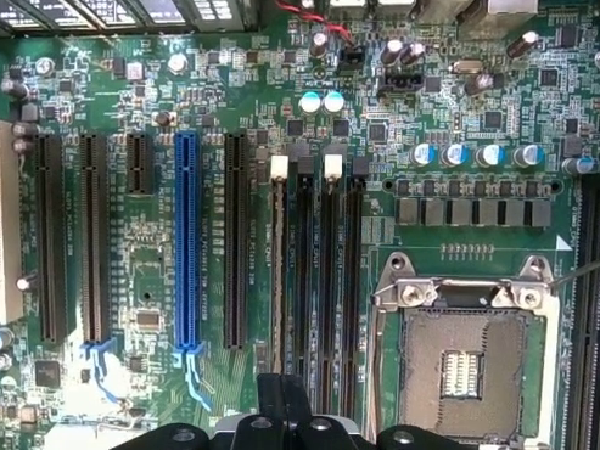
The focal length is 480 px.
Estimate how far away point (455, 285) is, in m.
0.197
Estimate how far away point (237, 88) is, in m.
0.201
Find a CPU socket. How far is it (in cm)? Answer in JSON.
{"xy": [463, 370], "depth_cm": 20.0}
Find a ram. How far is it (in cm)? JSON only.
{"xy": [278, 274], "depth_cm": 20.2}
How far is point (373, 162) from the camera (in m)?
0.198
